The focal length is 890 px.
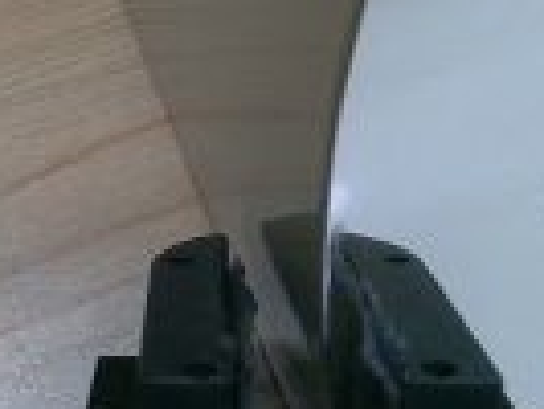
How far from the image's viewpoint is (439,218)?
0.431 feet

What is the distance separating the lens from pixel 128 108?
0.136 metres

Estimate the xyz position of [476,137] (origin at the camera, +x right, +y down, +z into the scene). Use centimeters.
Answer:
(3.1, -1.0, 14.1)

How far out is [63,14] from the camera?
146mm

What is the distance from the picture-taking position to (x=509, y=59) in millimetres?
152

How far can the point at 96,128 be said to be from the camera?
0.436 ft

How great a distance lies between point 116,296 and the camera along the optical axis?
11.7 cm

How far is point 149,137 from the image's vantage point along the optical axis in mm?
133

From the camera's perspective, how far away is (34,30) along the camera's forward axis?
0.469 ft

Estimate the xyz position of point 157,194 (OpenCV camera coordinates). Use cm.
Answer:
(-1.7, -0.1, 12.7)

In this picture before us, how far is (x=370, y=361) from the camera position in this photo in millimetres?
71

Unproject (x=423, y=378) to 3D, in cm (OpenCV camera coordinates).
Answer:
(1.1, 1.3, 6.5)
